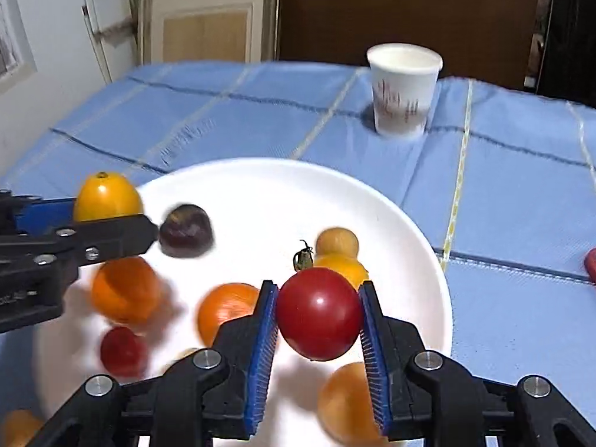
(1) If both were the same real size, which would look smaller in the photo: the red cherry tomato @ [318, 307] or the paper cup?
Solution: the paper cup
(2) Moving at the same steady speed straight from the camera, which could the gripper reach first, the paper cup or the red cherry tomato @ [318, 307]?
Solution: the red cherry tomato
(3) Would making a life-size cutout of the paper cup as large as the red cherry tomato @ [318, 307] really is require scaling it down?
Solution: yes
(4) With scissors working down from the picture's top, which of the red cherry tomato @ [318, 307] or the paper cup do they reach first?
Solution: the paper cup
